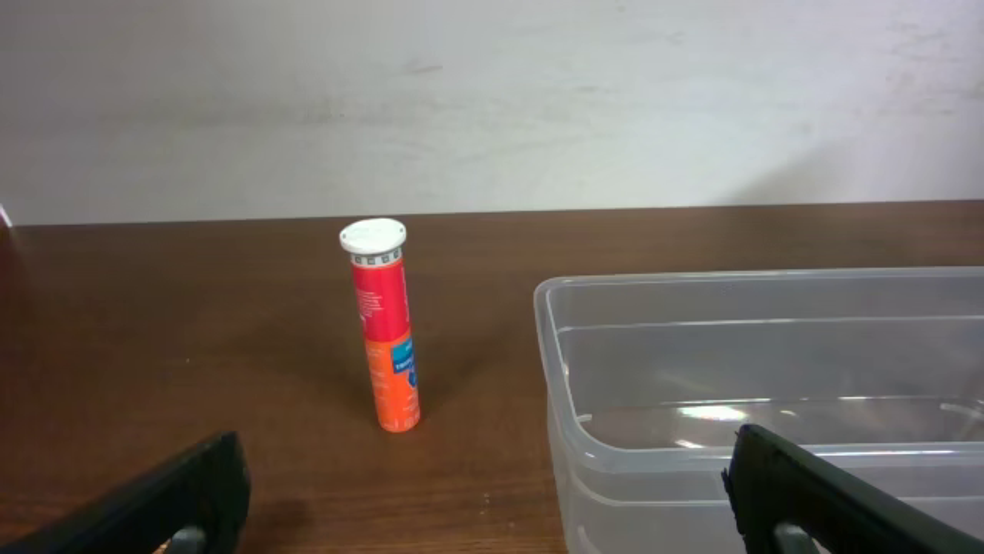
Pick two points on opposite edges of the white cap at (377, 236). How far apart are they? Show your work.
Actual size ≈ 3.4 cm
Opposite edges: (340, 236), (405, 236)
Size in pixels = 405 − 340 = 65 px
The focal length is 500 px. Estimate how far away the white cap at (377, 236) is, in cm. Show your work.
Depth = focal length × actual size / size in pixels = 500 × 3.4 / 65 = 26.2 cm
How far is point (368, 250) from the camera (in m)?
0.256
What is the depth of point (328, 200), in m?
0.619
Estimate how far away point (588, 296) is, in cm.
29.3
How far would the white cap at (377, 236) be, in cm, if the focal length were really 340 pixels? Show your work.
Depth = focal length × actual size / size in pixels = 340 × 3.4 / 65 = 17.8 cm
